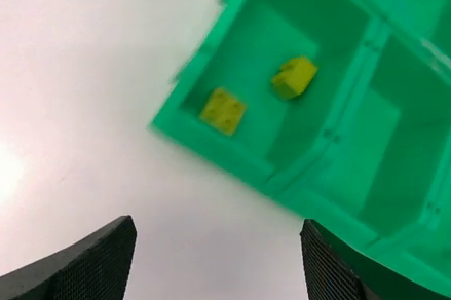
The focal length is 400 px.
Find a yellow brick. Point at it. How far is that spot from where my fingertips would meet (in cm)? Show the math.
Where the fingertips would meet: pixel (215, 225), depth: about 14.9 cm
Yellow brick: pixel (223, 112), depth: about 33.5 cm
Ahead = object depth - fingertip depth = 33.5 - 14.9 = 18.6 cm
Right of the fingertips: about -0.1 cm
Down from the fingertips: about -7.2 cm
Straight-line distance = sqrt(ahead^2 + right^2 + down^2) = sqrt(18.6^2 + (-0.1)^2 + (-7.2)^2) = 19.9 cm
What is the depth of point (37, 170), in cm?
30.1
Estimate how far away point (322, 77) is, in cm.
35.1
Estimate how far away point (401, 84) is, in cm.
40.8
